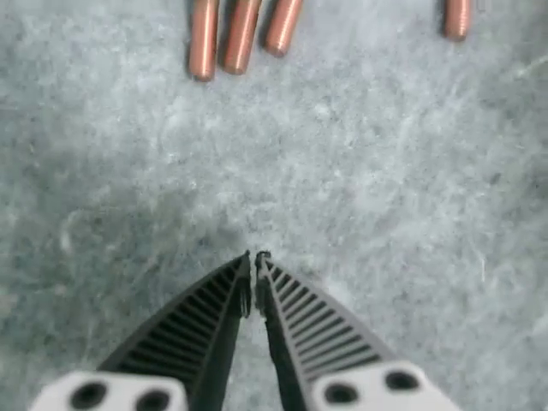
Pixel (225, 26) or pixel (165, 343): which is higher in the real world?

Pixel (165, 343)

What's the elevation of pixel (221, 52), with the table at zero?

Approximately 0.000 m

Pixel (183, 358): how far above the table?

Approximately 0.044 m

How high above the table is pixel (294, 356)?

Approximately 0.050 m

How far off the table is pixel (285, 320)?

Approximately 0.040 m

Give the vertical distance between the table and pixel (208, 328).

Approximately 0.035 m

